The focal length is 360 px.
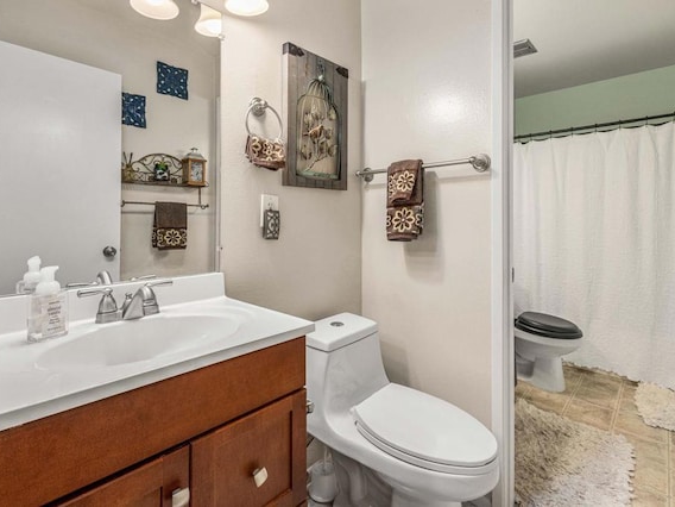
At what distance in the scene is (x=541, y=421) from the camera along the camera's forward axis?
2.06 metres

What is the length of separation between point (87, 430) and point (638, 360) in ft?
10.6

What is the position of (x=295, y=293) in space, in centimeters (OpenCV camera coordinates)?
(-18, 17, 154)

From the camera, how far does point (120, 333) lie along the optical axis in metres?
0.93

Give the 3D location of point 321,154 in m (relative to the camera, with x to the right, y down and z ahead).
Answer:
(-0.07, -0.44, 1.61)

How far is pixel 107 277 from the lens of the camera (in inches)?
41.0

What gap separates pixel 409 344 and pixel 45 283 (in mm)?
1370

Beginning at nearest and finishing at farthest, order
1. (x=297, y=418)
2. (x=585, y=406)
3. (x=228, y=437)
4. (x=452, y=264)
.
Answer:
(x=228, y=437), (x=297, y=418), (x=452, y=264), (x=585, y=406)

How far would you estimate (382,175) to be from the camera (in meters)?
1.76

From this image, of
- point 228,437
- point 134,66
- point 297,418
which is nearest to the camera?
point 228,437

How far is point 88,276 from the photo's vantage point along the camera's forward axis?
3.34 ft

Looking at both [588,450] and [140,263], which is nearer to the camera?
[140,263]

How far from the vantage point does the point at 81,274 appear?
39.7 inches

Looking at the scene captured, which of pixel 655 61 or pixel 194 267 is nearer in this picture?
pixel 194 267

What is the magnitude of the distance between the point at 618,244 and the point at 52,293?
3207 mm

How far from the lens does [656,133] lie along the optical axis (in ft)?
8.16

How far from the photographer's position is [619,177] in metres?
2.61

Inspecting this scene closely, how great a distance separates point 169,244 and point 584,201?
2909 mm

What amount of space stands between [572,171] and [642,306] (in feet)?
3.52

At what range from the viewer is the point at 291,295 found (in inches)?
59.9

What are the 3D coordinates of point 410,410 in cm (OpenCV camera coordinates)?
(27, 57, 133)

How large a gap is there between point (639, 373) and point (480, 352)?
1.94m
